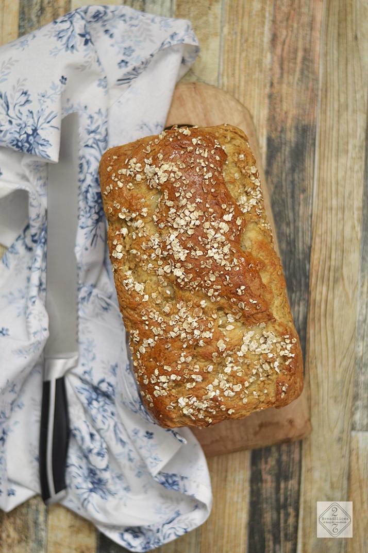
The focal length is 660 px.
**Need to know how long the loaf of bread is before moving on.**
approximately 23.0 cm

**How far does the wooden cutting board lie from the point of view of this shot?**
approximately 60.1 cm

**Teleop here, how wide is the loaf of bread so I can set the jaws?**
approximately 13.0 cm

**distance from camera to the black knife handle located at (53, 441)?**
approximately 58.8 cm

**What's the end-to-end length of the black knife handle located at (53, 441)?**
approximately 11.0 cm

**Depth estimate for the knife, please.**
approximately 58.4 cm

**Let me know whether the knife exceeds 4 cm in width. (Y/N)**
N

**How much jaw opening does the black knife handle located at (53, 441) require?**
approximately 2.5 cm

